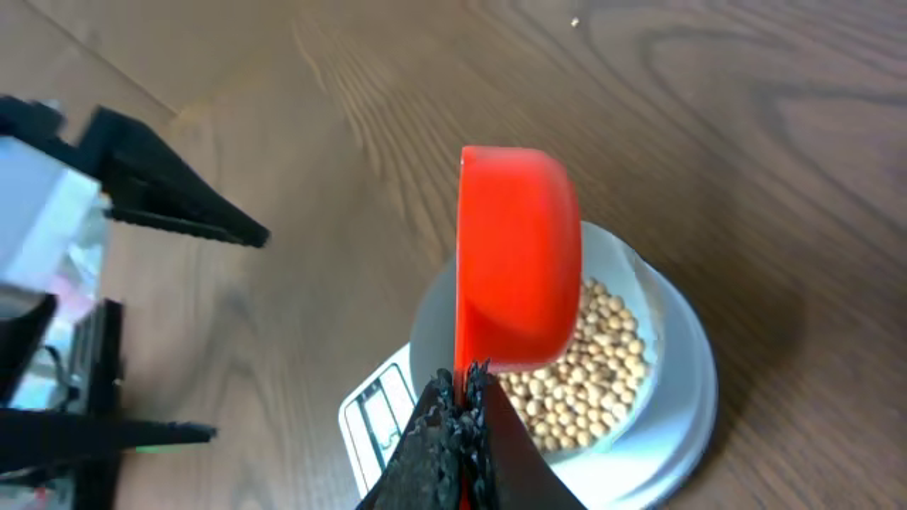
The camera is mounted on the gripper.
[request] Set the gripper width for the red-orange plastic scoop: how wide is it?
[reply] 0.030m
